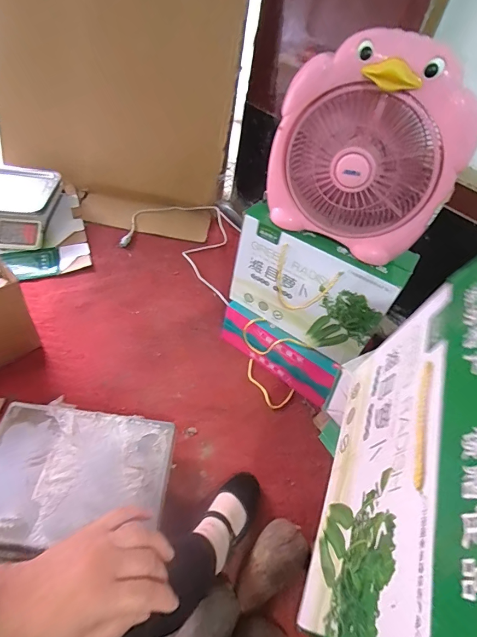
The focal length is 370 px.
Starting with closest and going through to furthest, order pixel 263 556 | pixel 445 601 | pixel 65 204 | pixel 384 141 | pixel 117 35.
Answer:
1. pixel 445 601
2. pixel 384 141
3. pixel 263 556
4. pixel 117 35
5. pixel 65 204

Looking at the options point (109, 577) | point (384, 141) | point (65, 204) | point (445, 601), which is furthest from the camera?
point (65, 204)

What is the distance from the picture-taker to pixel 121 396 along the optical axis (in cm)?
91.0

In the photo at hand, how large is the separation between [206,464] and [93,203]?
1.068 meters

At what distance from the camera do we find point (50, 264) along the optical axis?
3.878 feet

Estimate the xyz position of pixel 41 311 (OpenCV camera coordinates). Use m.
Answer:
(-0.558, -0.024, 1.025)

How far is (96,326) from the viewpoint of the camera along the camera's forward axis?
1021mm

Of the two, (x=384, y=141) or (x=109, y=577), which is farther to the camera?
(x=384, y=141)

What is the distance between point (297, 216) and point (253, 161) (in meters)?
0.736

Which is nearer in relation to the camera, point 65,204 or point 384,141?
point 384,141

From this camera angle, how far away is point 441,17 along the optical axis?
2.458 ft

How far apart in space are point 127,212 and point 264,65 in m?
0.703

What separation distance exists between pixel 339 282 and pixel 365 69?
1.256 feet

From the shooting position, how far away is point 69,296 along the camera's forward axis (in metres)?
1.082

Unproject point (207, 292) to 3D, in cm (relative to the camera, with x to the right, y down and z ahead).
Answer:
(-10.3, -8.8, 118.7)

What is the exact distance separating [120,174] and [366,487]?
4.835 feet

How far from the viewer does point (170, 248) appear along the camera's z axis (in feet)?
4.273

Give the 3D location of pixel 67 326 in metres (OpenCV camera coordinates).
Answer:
(-0.478, 0.018, 1.011)

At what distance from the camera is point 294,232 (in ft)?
2.503

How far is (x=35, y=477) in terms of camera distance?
676mm

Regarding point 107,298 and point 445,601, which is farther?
point 107,298

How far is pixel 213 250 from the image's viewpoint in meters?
1.330

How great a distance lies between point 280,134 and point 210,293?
0.611 metres
